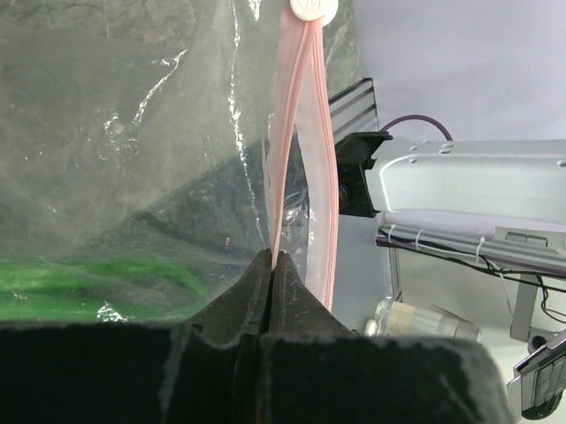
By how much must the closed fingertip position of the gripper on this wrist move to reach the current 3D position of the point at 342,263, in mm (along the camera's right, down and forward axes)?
(105, 71, 506)

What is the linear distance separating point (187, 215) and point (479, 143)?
10.90 inches

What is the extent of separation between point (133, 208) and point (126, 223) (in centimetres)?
1.5

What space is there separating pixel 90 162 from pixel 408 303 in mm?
859

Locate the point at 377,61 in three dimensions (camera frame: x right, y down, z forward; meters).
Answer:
(0.153, -0.244, 0.613)

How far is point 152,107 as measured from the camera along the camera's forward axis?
1.110 feet

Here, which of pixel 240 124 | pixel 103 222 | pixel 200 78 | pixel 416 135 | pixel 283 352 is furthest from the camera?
pixel 416 135

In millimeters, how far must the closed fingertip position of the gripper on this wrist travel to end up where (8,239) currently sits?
222

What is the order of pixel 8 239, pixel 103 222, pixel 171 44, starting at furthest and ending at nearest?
1. pixel 171 44
2. pixel 103 222
3. pixel 8 239

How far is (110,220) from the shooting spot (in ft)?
1.058

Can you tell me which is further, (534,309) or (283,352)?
(534,309)

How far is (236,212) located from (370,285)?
429mm

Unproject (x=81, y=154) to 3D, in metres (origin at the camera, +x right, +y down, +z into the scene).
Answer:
(-0.155, -0.045, 0.297)

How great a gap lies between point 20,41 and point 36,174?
0.089 meters

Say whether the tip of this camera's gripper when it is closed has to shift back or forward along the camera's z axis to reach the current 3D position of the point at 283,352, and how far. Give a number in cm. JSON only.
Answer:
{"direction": "back", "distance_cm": 11.7}

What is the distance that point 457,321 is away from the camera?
71.9 cm

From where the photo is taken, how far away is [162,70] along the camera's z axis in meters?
0.340

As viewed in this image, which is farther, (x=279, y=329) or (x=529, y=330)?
(x=529, y=330)

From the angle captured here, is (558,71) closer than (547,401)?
Yes

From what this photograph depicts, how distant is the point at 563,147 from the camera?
272mm

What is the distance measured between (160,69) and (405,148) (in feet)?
0.758

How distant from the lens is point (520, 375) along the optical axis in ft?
1.606

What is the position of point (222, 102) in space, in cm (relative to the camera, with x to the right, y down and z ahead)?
(-6.2, -11.3, 39.8)

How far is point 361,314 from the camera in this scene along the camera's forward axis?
2.450 feet

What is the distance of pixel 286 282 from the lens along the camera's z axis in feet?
0.351

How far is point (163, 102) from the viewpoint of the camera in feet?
1.135

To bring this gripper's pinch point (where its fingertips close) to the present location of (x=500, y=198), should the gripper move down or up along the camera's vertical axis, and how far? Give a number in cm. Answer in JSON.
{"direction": "up", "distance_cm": 2.9}
